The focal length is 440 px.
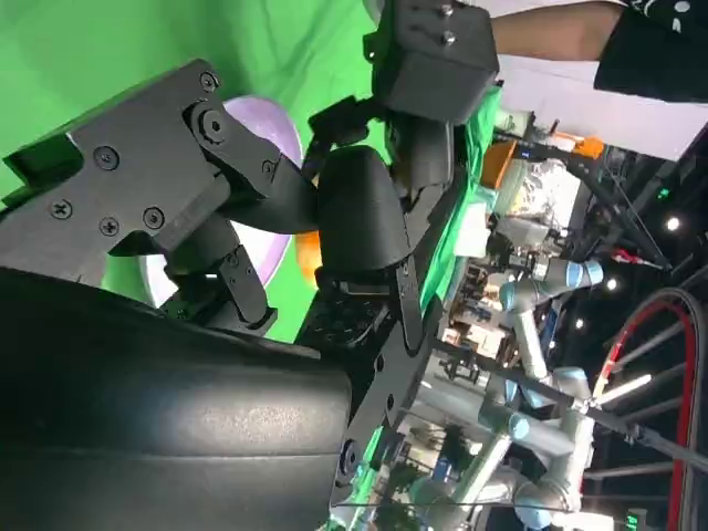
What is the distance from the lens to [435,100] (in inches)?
7.22

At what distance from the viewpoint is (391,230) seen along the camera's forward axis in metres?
0.13

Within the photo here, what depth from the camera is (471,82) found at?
0.577 feet

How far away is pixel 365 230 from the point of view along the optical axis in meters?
0.12

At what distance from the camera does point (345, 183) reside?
4.88 inches

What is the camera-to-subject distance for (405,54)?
16.7 centimetres

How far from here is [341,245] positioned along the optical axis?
0.411 ft

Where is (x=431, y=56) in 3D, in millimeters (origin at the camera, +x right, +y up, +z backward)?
(30, 83, -167)

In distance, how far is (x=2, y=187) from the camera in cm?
20.1

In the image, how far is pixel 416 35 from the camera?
16.8 cm
